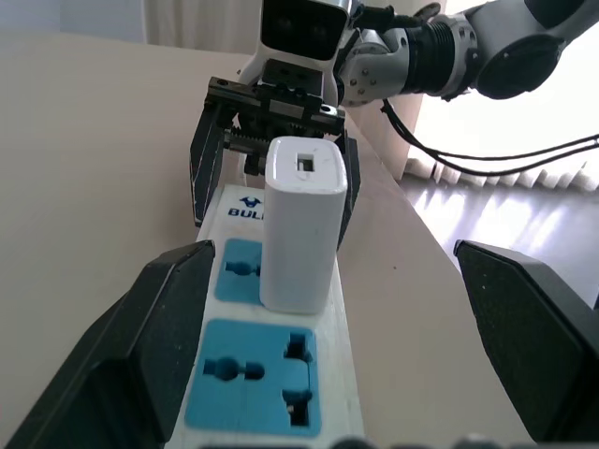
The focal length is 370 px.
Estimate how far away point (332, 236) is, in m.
0.113
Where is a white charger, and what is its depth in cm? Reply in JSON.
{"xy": [306, 178], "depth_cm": 10.8}
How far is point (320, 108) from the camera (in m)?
0.205
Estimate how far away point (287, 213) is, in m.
0.107
